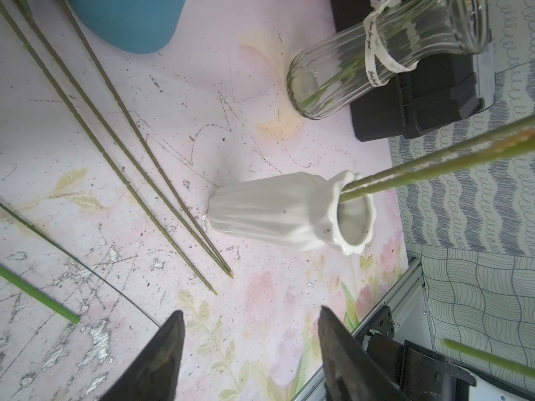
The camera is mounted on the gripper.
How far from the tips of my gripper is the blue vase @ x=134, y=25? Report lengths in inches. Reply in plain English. The distance from the fingertips to the blue vase @ x=134, y=25 is 9.5 in.
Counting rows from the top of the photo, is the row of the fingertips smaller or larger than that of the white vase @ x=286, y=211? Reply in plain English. The row number is larger for the fingertips.
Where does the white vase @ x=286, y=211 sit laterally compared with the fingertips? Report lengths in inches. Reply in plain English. To be in line with the white vase @ x=286, y=211, the fingertips should slide 1.0 in right.
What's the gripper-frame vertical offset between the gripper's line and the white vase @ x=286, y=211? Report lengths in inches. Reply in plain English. The up/down offset of the white vase @ x=286, y=211 from the tool axis, in the gripper's own frame, is 0.2 in up.
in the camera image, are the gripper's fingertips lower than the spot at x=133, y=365 No.
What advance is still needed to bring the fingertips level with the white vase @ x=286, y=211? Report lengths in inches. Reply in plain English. Along the tool axis, the white vase @ x=286, y=211 sits beyond the tool tip by 3.1 in.
